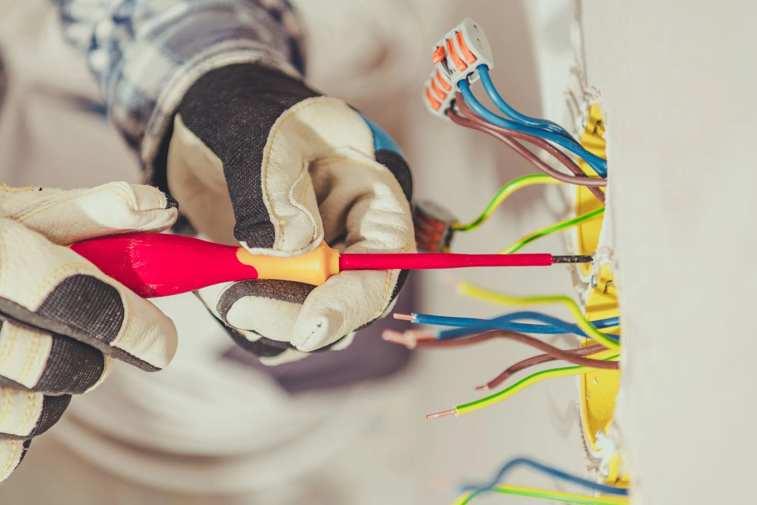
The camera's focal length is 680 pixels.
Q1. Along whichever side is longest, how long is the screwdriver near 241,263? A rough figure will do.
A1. 8 in

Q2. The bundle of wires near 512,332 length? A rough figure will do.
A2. 3 in

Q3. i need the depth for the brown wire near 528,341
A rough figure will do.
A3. 9 in

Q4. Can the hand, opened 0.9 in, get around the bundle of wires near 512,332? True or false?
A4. False

